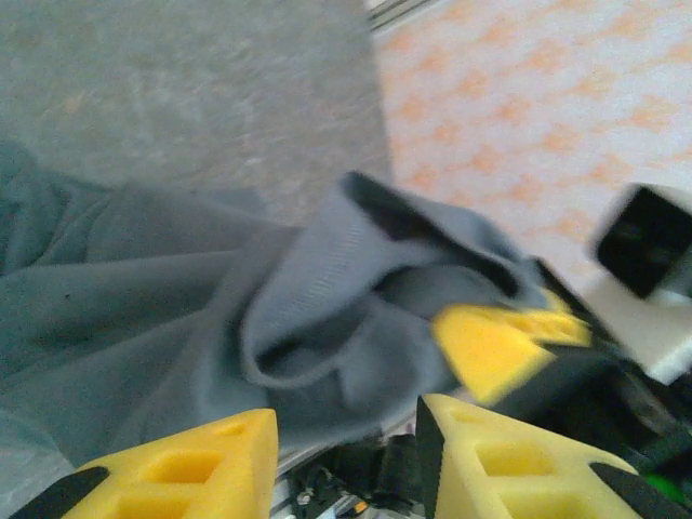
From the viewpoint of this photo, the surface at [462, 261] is 161 mm away.
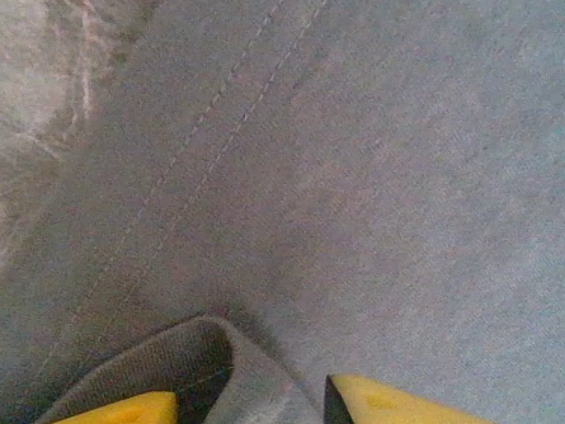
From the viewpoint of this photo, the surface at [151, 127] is 85 mm away.
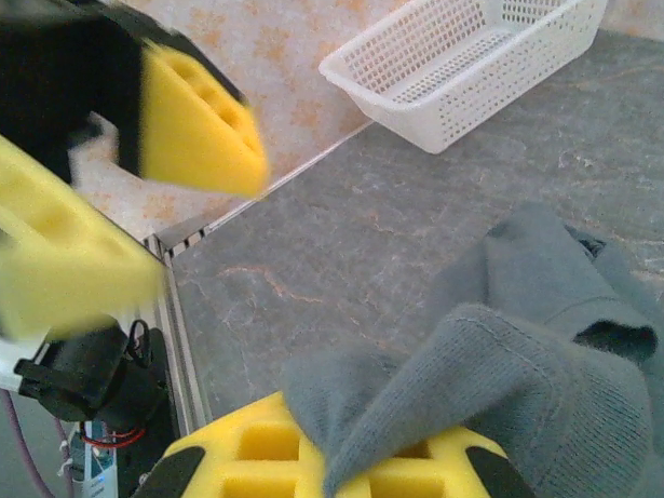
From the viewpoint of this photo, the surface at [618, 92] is 497 mm away.
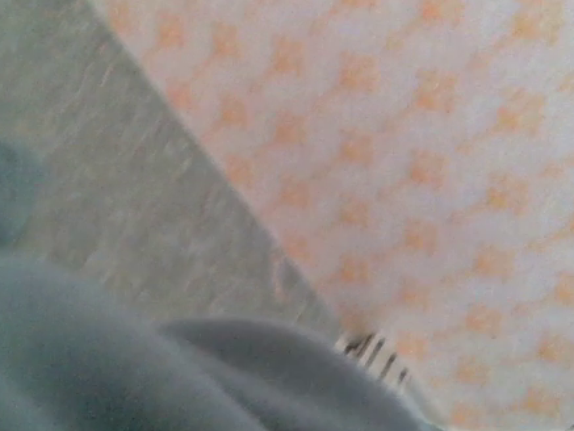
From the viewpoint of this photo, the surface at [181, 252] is 616 mm away.
